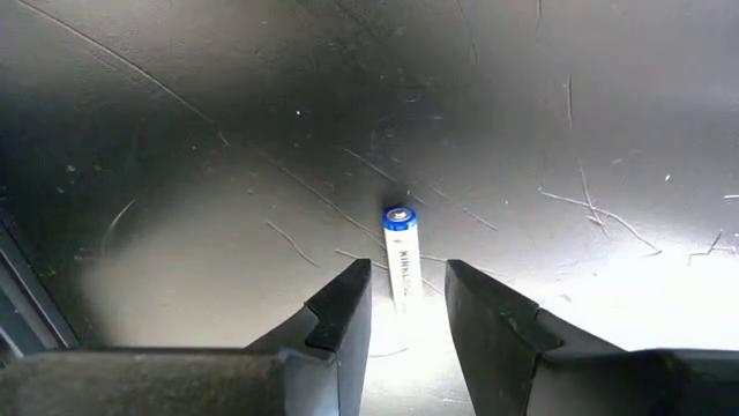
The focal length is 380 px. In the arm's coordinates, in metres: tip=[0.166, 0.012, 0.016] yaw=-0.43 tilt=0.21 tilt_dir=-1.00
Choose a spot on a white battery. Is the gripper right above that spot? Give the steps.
White battery: pixel (400, 250)
Spot straight below the gripper: (398, 257)
Gap right in the image ≈ 0.000 m
Gap up in the image ≈ 0.002 m
Image right, in the arm's axes = (cos(yaw), sin(yaw)) = (cos(-0.43), sin(-0.43)) = (0.909, -0.417)
Image up, in the arm's axes = (-sin(yaw), cos(yaw)) = (0.417, 0.909)
Move = gap right × image right + gap up × image up = 0.000 × (0.909, -0.417) + 0.002 × (0.417, 0.909) = (0.001, 0.002) m
Target = tip + move = (0.166, 0.012) + (0.001, 0.002) = (0.167, 0.014) m
Distance to move = √(0.001² + 0.002²) = 0.002 m
Lined up (within 0.02 m)? 0.002 < 0.02, so yes
